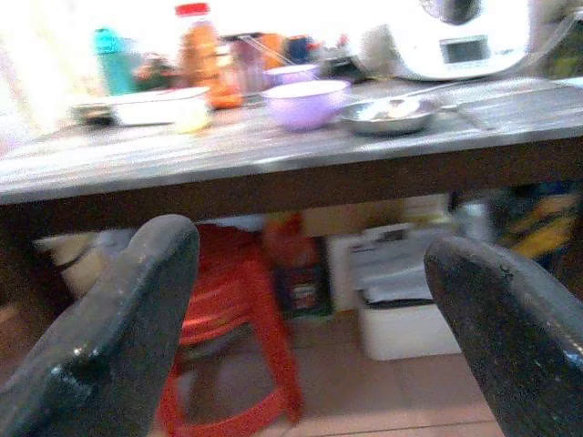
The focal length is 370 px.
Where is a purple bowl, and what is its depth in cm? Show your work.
Location: (301, 105)
Endpoints: (268, 109), (345, 101)
Apparent size = √((345 − 268)² + (109 − 101)²) = 77 px
True size ≈ 12.6 cm
Depth = focal length × true size / apparent size = 370 × 12.6 / 77 = 60.5 cm
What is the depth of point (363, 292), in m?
0.925
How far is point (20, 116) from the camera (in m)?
1.069
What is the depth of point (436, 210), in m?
1.130
